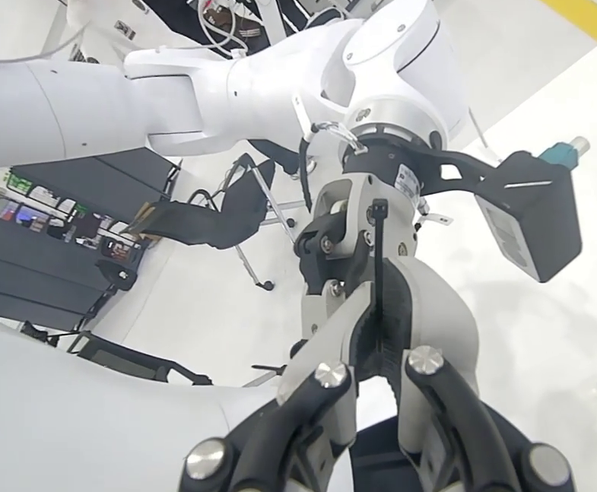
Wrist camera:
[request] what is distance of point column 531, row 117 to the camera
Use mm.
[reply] Looks like 477 millimetres.
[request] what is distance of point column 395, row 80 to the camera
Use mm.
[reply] Looks like 245 millimetres.
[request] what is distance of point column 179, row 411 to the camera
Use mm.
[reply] Looks like 330 millimetres.
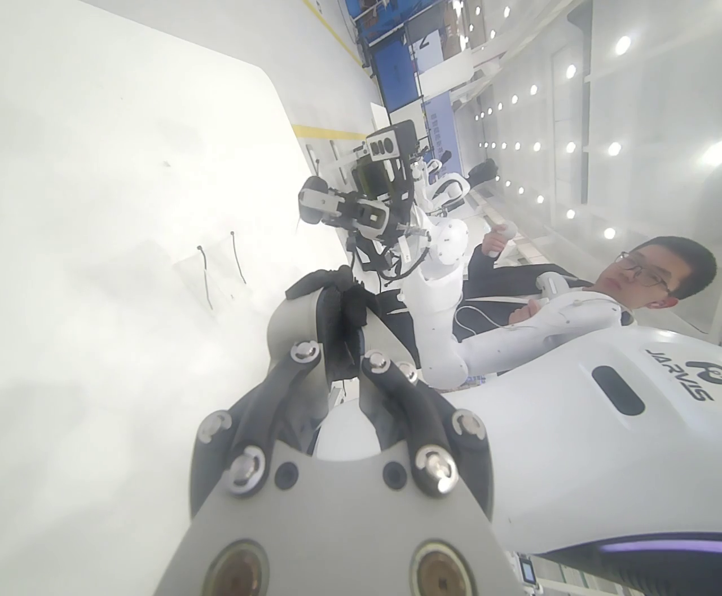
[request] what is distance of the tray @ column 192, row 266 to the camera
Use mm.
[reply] Looks like 362 millimetres.
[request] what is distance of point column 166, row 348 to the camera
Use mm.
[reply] Looks like 309 millimetres.
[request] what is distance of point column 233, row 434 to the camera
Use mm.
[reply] Looks like 71 millimetres.
